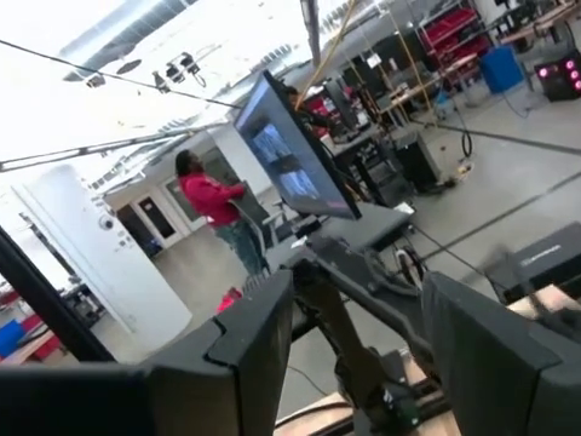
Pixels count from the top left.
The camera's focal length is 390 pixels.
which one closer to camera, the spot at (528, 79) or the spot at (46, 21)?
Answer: the spot at (46, 21)
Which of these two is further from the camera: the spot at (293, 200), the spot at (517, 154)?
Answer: My answer is the spot at (517, 154).
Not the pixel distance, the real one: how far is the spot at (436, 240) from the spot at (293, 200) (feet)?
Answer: I'd say 6.5 feet.
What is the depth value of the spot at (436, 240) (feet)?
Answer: Roughly 10.0 feet from the viewpoint.
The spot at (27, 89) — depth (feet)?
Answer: 11.8 feet.
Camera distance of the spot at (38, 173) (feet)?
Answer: Approximately 12.7 feet.
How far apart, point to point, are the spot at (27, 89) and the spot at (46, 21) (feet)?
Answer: Straight line: 2.0 feet.
